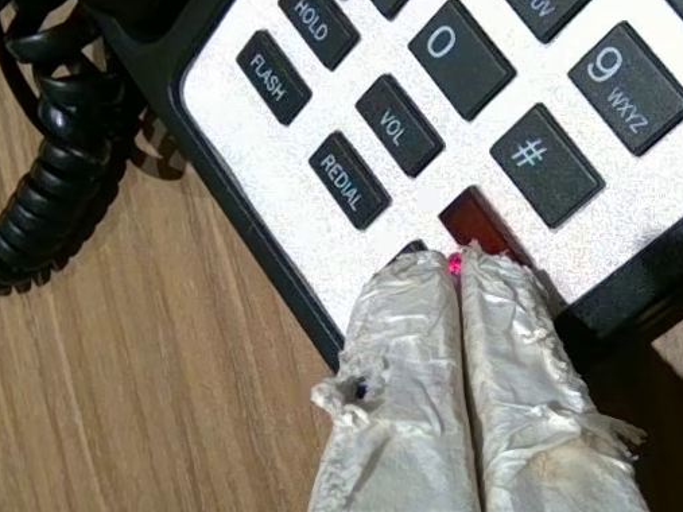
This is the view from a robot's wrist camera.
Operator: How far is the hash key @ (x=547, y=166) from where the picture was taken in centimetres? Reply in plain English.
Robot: About 12.1cm from the camera.
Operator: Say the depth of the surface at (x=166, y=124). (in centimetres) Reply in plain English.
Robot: It's 16.0cm away.
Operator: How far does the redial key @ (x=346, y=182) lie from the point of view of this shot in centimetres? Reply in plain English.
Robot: The depth is 14.1cm.
